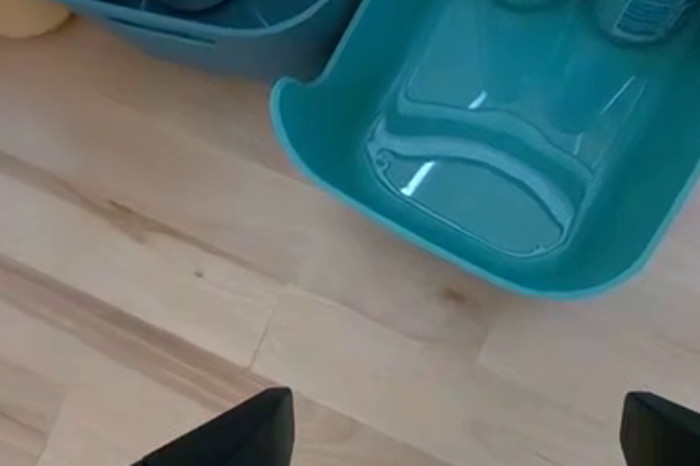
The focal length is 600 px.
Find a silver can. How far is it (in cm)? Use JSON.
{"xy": [640, 0], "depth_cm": 24.4}
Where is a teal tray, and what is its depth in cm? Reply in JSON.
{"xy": [514, 136], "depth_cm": 28.0}
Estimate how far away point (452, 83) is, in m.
0.283
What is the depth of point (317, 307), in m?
0.286
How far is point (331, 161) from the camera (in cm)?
25.3
